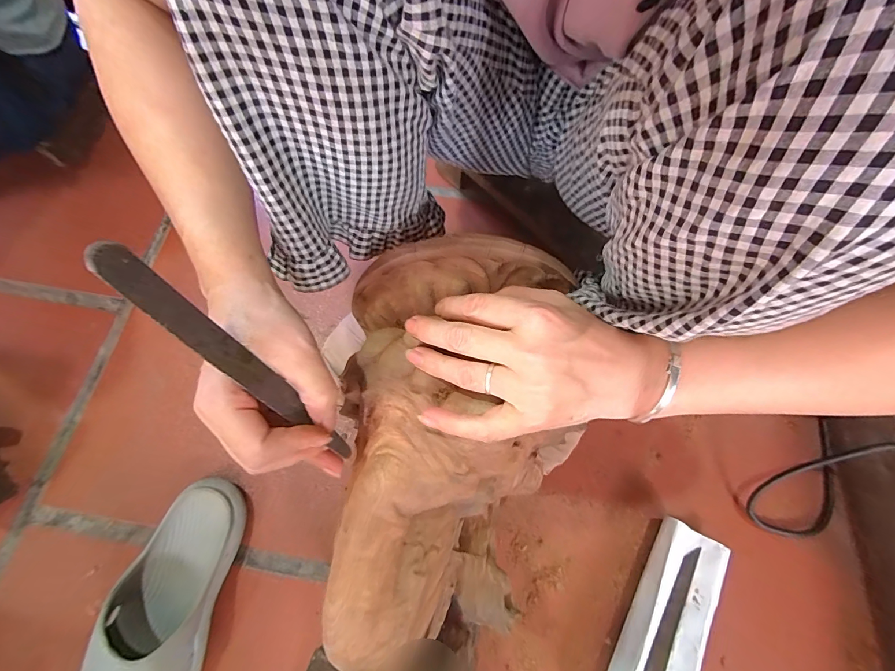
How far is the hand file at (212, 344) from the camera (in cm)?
21.9
